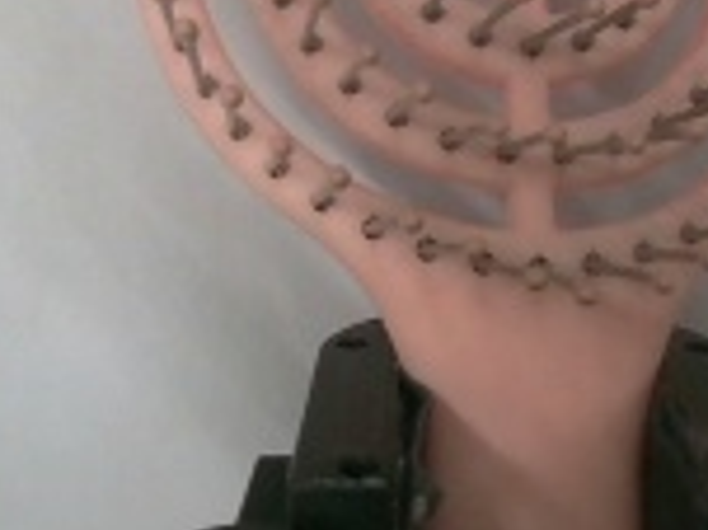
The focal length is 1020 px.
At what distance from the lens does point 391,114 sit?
81 millimetres

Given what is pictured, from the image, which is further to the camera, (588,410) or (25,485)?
(25,485)

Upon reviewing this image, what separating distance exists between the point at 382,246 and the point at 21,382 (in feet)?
0.213

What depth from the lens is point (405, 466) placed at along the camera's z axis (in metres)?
0.077

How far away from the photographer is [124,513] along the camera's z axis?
0.411 ft

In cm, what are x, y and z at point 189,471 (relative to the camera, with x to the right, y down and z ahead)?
(-2.0, 2.6, 12.6)

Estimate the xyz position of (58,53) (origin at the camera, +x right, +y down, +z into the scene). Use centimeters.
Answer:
(-3.7, -2.6, 13.2)

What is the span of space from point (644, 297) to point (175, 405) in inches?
2.60

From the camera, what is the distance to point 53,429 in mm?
127

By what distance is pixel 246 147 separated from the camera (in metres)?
0.086

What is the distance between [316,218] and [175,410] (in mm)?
50

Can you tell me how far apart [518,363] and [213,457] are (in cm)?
5.8

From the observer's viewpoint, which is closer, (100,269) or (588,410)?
(588,410)

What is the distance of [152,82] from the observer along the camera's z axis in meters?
0.132

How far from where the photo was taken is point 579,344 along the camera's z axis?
0.261 ft

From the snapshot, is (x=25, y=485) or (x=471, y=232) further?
(x=25, y=485)

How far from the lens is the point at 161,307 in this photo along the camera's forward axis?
0.128 meters

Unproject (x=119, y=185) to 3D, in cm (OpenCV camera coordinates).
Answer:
(-2.9, -1.0, 13.0)

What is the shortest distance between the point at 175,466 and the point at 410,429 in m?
0.052

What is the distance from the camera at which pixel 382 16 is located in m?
0.082

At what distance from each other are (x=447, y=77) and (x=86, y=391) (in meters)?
0.067
